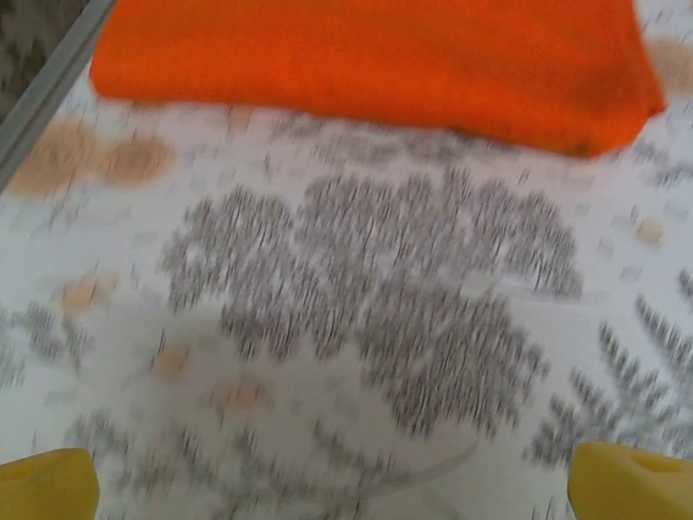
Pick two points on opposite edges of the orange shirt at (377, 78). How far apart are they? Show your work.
Actual size: about 23.9 cm
Edge pixels: (92, 78), (655, 78)
Size in pixels = 655 - 92 = 563 px
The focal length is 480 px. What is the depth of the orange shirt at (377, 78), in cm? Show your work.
Distance from the camera = focal length * actual size / size in pixels = 480 * 23.9 / 563 = 20.4 cm
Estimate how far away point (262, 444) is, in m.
0.150
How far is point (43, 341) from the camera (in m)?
0.172
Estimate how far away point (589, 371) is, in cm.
15.4
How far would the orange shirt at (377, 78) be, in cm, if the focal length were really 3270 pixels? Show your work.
Distance from the camera = focal length * actual size / size in pixels = 3270 * 23.9 / 563 = 138.8 cm
